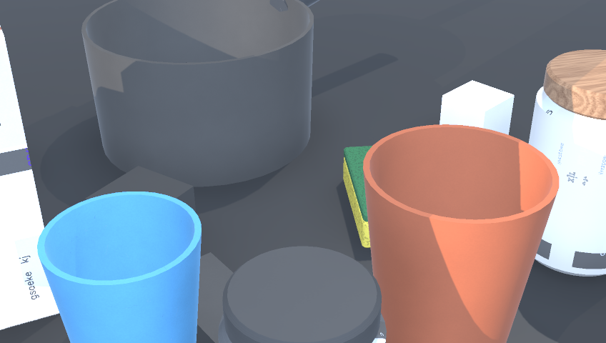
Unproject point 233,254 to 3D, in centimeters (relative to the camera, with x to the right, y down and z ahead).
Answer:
(-4.4, 5.2, 49.7)

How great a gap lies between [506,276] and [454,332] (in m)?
0.038

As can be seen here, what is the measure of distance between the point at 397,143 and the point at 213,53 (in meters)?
0.332

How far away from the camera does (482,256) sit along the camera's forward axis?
1.104 feet

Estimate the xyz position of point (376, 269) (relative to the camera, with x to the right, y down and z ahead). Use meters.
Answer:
(0.035, 0.047, 0.379)

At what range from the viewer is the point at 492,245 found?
13.11 inches

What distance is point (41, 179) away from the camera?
22.67 inches

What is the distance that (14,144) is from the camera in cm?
39.1

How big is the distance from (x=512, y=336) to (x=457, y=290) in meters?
0.103

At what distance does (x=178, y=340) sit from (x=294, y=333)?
8.0cm

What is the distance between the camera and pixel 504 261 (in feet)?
1.121

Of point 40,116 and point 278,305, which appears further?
point 40,116

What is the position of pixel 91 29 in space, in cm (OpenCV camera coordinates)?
(-15.8, -10.6, 59.2)

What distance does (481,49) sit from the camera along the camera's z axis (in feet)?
2.570

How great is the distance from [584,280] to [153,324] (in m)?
0.268

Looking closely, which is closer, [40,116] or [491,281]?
[491,281]

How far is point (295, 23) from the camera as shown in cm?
63.1

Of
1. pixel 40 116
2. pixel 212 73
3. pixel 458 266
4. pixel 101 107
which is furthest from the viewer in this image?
pixel 40 116

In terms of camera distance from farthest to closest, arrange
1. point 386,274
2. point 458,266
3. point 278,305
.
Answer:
point 386,274
point 458,266
point 278,305

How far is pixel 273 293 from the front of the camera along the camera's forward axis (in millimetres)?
316

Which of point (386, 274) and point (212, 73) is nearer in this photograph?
point (386, 274)

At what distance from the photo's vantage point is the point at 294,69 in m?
0.559

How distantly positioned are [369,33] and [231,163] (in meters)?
0.320
